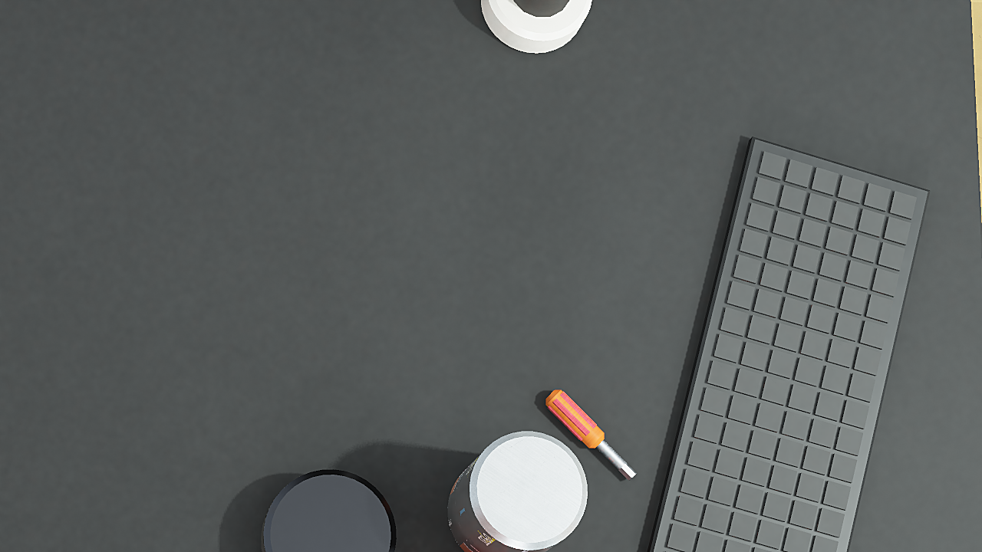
how far away is the can at (518, 496) from the screwdriver at (584, 429)
(Unit: m) Tell me briefly. Answer: The distance is about 0.13 meters.
Please give distance of the keyboard at (791, 358) from the point at (80, 276). (Unit: m) Tell me briefly. Answer: Around 0.48 meters, point to point.
Is it more than 1 meter from the camera to the can at (518, 496)? Answer: yep
How long would a straight line from the point at (161, 212) to the point at (118, 284) be in m? Tell me briefly. Answer: About 0.06 meters, straight-line.
Distance from the point at (343, 305) to the point at (710, 546) in m? Tell me briefly. Answer: Around 0.29 meters, point to point.
The keyboard at (791, 358): less than 3.1 meters from camera? Answer: yep
how about the point at (690, 167), is it farther than 0.9 meters from the camera Answer: yep
Need depth of the screwdriver at (584, 429) from the camera. (Unit: m) Tell me briefly. Answer: Roughly 1.65 meters.
